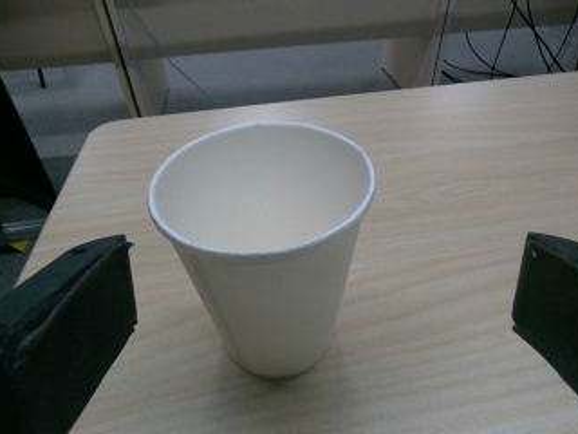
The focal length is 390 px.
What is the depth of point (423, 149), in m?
0.307
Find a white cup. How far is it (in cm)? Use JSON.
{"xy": [262, 192], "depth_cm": 17.4}
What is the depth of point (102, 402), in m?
0.165
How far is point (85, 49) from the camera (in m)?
1.367
